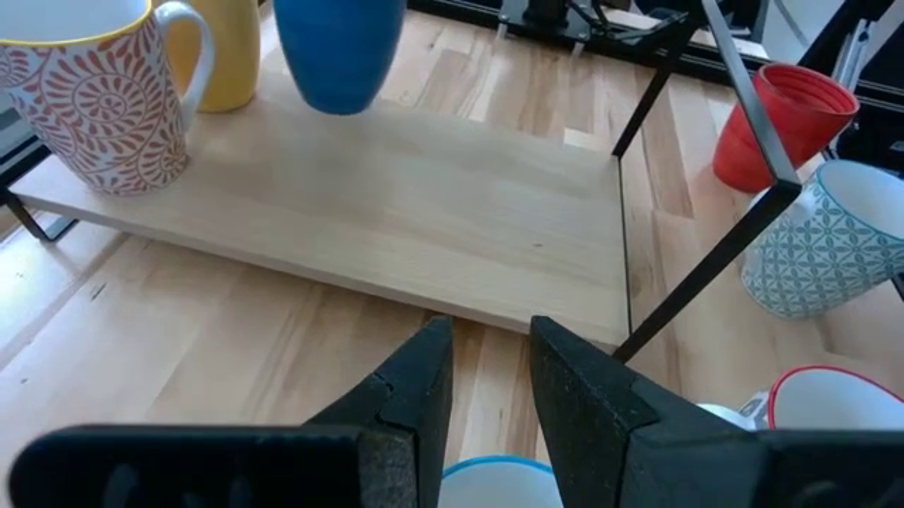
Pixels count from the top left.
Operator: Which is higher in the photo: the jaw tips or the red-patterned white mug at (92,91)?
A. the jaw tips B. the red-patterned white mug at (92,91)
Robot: B. the red-patterned white mug at (92,91)
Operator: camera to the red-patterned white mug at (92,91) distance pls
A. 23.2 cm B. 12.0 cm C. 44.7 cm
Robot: A. 23.2 cm
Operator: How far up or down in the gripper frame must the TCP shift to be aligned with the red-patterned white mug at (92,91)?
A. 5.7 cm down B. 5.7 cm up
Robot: B. 5.7 cm up
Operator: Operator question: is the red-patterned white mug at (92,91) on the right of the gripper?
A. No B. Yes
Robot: A. No
